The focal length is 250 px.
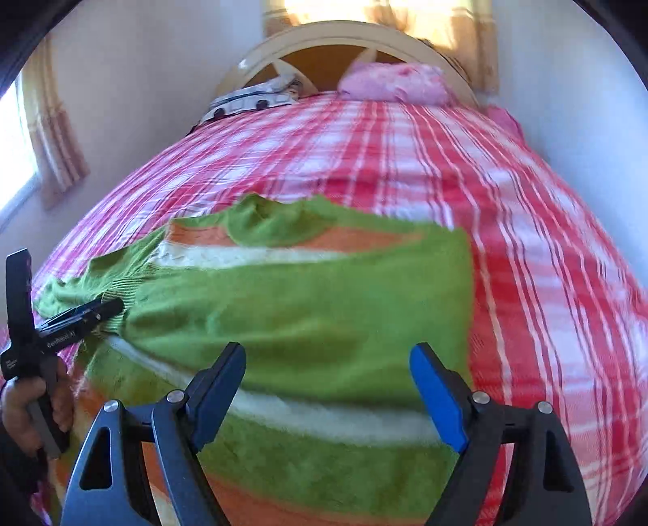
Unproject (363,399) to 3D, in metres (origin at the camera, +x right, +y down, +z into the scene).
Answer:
(0.021, 0.072, 0.133)

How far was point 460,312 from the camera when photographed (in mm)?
159

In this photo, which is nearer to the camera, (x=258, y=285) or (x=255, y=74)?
(x=258, y=285)

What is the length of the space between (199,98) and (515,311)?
221.1 centimetres

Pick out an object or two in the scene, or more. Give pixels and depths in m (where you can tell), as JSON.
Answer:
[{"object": "pink pillow", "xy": [395, 82], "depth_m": 0.859}, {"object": "curtained window", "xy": [44, 134]}, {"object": "patterned pillow", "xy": [254, 96], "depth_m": 1.103}]

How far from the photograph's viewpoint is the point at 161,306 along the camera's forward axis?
0.633ft

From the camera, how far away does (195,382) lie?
0.075 metres

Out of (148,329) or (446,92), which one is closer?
(148,329)

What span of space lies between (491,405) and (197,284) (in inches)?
9.29

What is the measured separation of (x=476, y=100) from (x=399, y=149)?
1330mm

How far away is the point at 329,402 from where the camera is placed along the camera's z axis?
138 millimetres

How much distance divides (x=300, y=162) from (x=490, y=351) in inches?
16.80

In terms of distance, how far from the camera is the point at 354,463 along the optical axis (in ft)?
0.365

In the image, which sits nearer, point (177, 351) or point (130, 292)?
point (177, 351)

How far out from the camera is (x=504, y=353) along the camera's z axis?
15.2 cm

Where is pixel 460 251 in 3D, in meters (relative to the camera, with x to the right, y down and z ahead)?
(0.118, -0.024, 0.197)

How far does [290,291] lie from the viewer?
200 millimetres

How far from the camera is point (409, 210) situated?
0.276 meters
